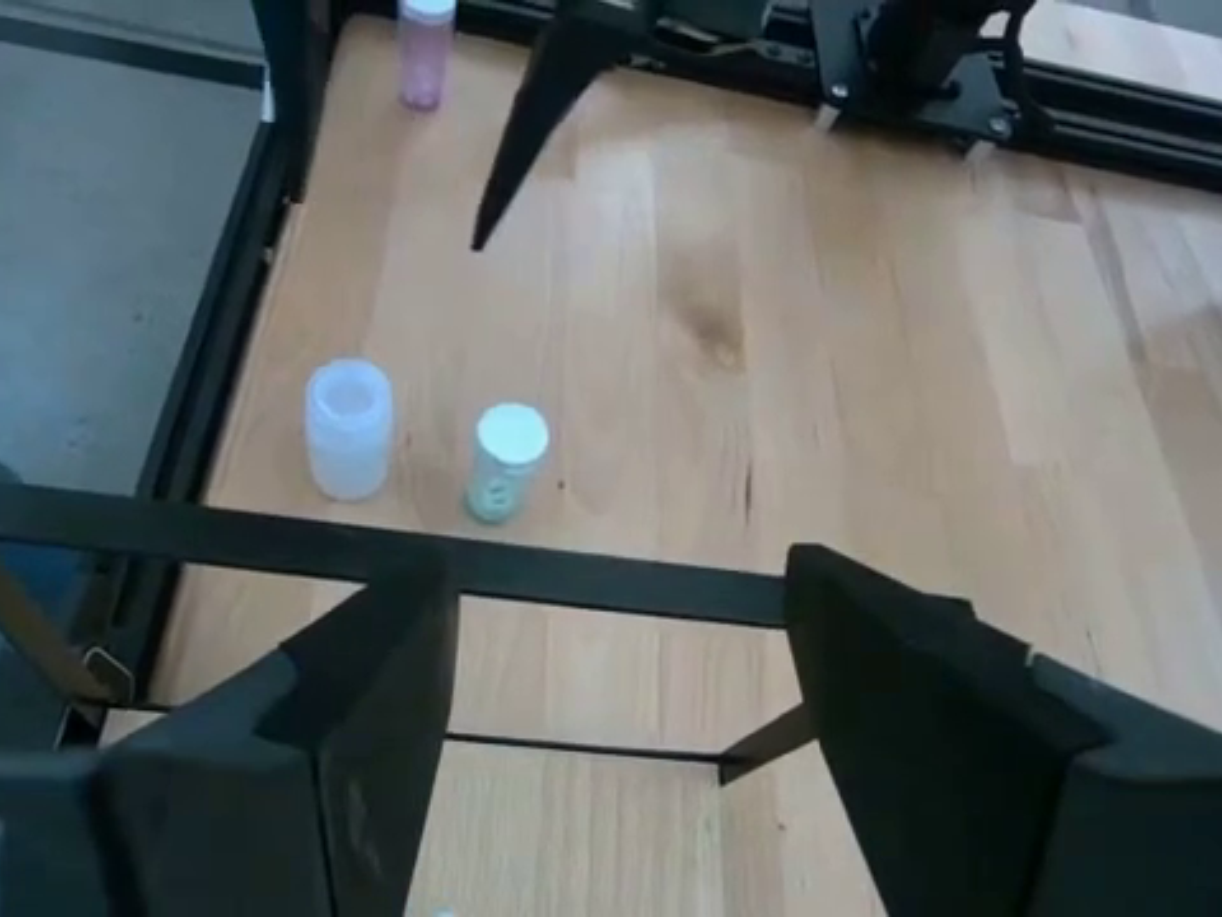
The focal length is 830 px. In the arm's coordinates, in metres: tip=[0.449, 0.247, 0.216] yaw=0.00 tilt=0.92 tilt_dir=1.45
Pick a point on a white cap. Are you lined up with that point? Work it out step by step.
White cap: pixel (515, 436)
Spot straight below the gripper: (479, 806)
Gap right in the image ≈ 0.006 m
Gap up in the image ≈ 0.124 m
Image right, in the arm's axes = (cos(yaw), sin(yaw)) = (cos(0.00), sin(0.00)) = (1.000, 0.000)
Image up, in the arm's axes = (-sin(yaw), cos(yaw)) = (0.000, 1.000)
Move = gap right × image right + gap up × image up = 0.006 × (1.000, 0.000) + 0.124 × (0.000, 1.000) = (0.006, 0.124) m
New position = tip + move = (0.449, 0.247) + (0.006, 0.124) = (0.455, 0.371) m
Length of the move = √(0.006² + 0.124²) = 0.124 m
Lined up (within 0.02 m)? 0.124 ≥ 0.02, so no
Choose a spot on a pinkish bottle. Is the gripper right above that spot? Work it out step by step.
Pinkish bottle: pixel (423, 52)
Spot straight below the gripper: (479, 806)
Gap right in the image ≈ -0.045 m
Gap up in the image ≈ 0.372 m
Image right, in the arm's axes = (cos(yaw), sin(yaw)) = (cos(0.00), sin(0.00)) = (1.000, 0.000)
Image up, in the arm's axes = (-sin(yaw), cos(yaw)) = (0.000, 1.000)
Move = gap right × image right + gap up × image up = -0.045 × (1.000, 0.000) + 0.372 × (0.000, 1.000) = (-0.045, 0.372) m
New position = tip + move = (0.449, 0.247) + (-0.045, 0.372) = (0.404, 0.619) m
Length of the move = √((-0.045)² + 0.372²) = 0.375 m
Lined up (within 0.02 m)? 0.375 ≥ 0.02, so no
